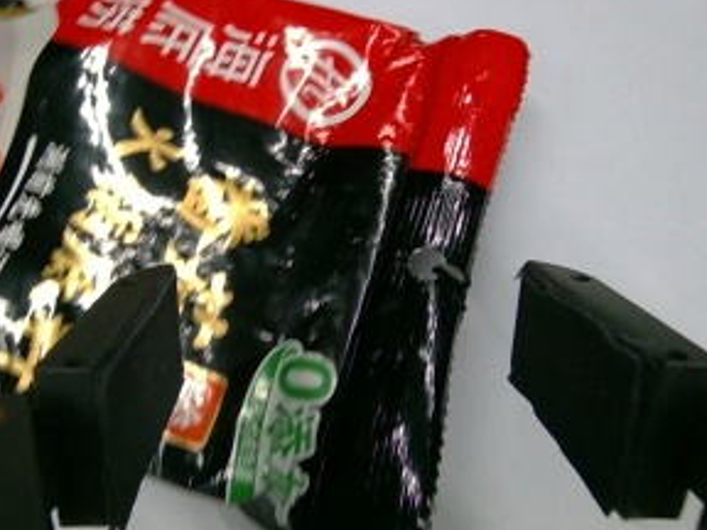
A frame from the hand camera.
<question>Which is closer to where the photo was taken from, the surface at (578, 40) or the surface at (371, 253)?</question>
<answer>The surface at (371, 253) is closer.</answer>
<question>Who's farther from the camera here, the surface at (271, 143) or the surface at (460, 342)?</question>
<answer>The surface at (460, 342).</answer>
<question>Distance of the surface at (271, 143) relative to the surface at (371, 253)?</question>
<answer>It's about 40 mm.</answer>
